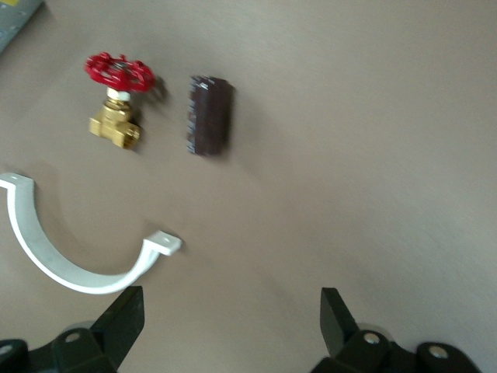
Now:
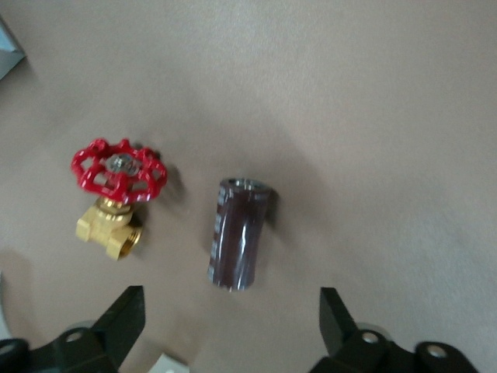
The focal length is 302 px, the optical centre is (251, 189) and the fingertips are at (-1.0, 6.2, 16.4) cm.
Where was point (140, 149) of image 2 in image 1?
[134, 61]
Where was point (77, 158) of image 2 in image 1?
[88, 62]
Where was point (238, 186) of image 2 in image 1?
[204, 78]
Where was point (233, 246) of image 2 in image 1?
[204, 121]
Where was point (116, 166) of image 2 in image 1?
[117, 68]
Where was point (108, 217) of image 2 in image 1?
[113, 112]
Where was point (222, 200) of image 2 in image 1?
[192, 88]
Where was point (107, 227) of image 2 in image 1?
[113, 120]
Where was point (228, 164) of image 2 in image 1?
[198, 71]
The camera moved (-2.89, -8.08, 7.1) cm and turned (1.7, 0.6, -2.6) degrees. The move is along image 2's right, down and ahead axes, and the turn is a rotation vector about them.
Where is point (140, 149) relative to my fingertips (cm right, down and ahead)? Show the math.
Same point in image 1: (134, 61)
Lens distortion: small
Corrected for the turn = (134, 61) rotated by (-1.7, -0.6, 2.6) degrees = (137, 66)
Shift in y = 66 − 149 = -83 px
Pixels from centre = 66 − 189 = -123 px
Depth = (focal length × move down − pixels from centre × move ahead) / shift = (302 × (-8.08) − (-123) × 7.1) / (-83) = (-2440.16 − (-873.3)) / (-83) = -1566.86 / (-83) = 18.9 cm
Right of the camera = (x − centre x) × depth / focal length = (140 − 251) × 18.9 / 302 = -6.9 cm
Down from the camera = (y − centre y) × depth / focal length = (149 − 189) × 18.9 / 302 = -2.5 cm
Offset = (right, down, depth) − fingertips = (-6.9, -2.5, 18.9) − (-1.0, 6.2, 16.4) = (-5.9, -8.7, 2.5) cm
Between the fingers? no
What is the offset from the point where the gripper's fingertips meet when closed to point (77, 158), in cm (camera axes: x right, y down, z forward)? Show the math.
Same point in image 1: (88, 62)
Lens distortion: small
Corrected for the turn = (88, 62) rotated by (-1.7, -0.6, 2.6) degrees = (92, 64)
Shift in y = 64 − 158 = -94 px
Pixels from centre = 64 − 189 = -125 px
Depth = (focal length × move down − pixels from centre × move ahead) / shift = (302 × (-8.08) − (-125) × 7.1) / (-94) = (-2440.16 − (-887.5)) / (-94) = -1552.66 / (-94) = 16.5 cm
Right of the camera = (x − centre x) × depth / focal length = (77 − 251) × 16.5 / 302 = -9.5 cm
Down from the camera = (y − centre y) × depth / focal length = (158 − 189) × 16.5 / 302 = -1.7 cm
Offset = (right, down, depth) − fingertips = (-9.5, -1.7, 16.5) − (-1.0, 6.2, 16.4) = (-8.5, -7.9, 0.1) cm
Between the fingers? no
